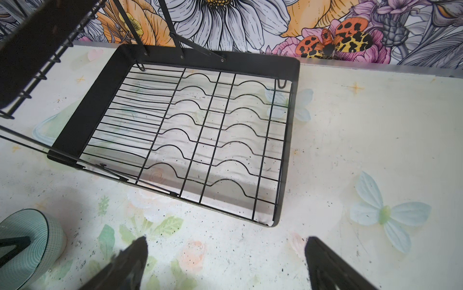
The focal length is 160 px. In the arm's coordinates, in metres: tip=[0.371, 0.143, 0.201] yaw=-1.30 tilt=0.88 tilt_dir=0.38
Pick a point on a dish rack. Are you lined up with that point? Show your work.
Dish rack: pixel (171, 127)
Spot straight below the gripper: (240, 233)
Error right in the picture ≈ -0.139 m
Error up in the picture ≈ 0.192 m
Picture right, in the arm's axes = (cos(yaw), sin(yaw)) = (cos(-1.30), sin(-1.30)) = (0.267, -0.964)
Picture up, in the arm's axes = (-sin(yaw), cos(yaw)) = (0.964, 0.267)
Move = error right × picture right + error up × picture up = -0.139 × (0.267, -0.964) + 0.192 × (0.964, 0.267) = (0.148, 0.185) m
Target = tip + move = (0.371, 0.143) + (0.148, 0.185) = (0.519, 0.328) m
Distance to move = √(0.148² + 0.185²) = 0.237 m
Lined up (within 0.02 m)? 0.237 ≥ 0.02, so no
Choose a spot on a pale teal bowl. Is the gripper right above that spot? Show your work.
Pale teal bowl: pixel (42, 258)
Spot straight below the gripper: (240, 233)
Error right in the picture ≈ -0.303 m
Error up in the picture ≈ -0.030 m
Picture right, in the arm's axes = (cos(yaw), sin(yaw)) = (cos(-1.30), sin(-1.30)) = (0.267, -0.964)
Picture up, in the arm's axes = (-sin(yaw), cos(yaw)) = (0.964, 0.267)
Move = error right × picture right + error up × picture up = -0.303 × (0.267, -0.964) + (-0.030) × (0.964, 0.267) = (-0.110, 0.284) m
Target = tip + move = (0.371, 0.143) + (-0.110, 0.284) = (0.261, 0.427) m
Distance to move = √((-0.110)² + 0.284²) = 0.305 m
Lined up (within 0.02 m)? 0.305 ≥ 0.02, so no
